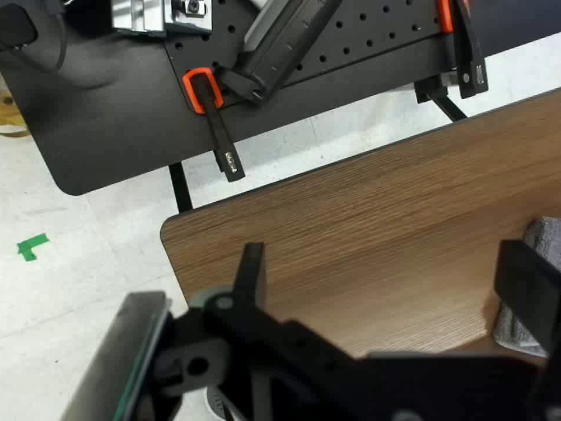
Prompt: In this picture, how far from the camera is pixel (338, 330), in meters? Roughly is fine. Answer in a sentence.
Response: The distance between the lens and pixel (338, 330) is 0.55m.

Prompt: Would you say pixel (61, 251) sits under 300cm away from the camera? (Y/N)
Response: Y

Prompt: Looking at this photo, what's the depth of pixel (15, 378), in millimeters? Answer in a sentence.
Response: The distance from the camera to pixel (15, 378) is 1241mm.

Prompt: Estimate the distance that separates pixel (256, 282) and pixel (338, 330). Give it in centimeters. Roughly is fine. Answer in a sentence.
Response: From pixel (256, 282) to pixel (338, 330) it is 44cm.

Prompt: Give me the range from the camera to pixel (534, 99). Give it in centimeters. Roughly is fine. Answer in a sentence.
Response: The depth of pixel (534, 99) is 51cm.

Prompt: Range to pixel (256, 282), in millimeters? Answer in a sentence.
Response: The depth of pixel (256, 282) is 132mm.

